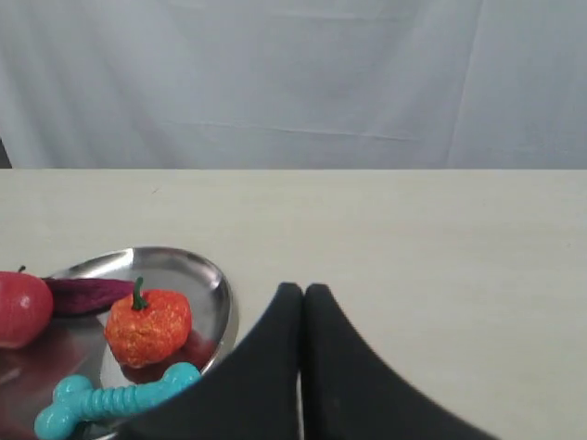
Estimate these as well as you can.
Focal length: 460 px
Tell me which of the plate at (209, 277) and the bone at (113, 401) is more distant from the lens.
plate
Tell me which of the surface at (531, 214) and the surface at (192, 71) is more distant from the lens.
surface at (192, 71)
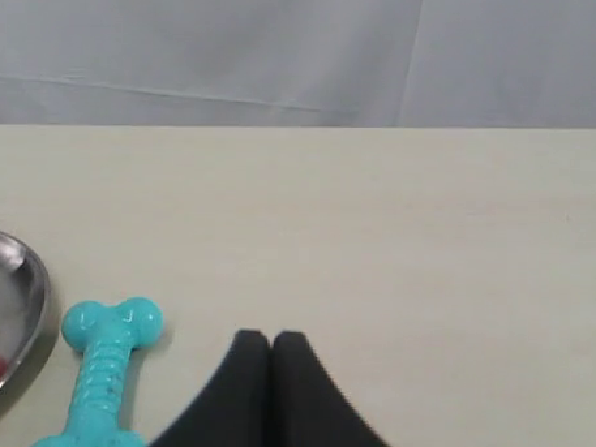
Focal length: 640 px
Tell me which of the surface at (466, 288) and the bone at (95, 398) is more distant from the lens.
surface at (466, 288)
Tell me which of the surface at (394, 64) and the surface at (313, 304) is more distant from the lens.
surface at (394, 64)
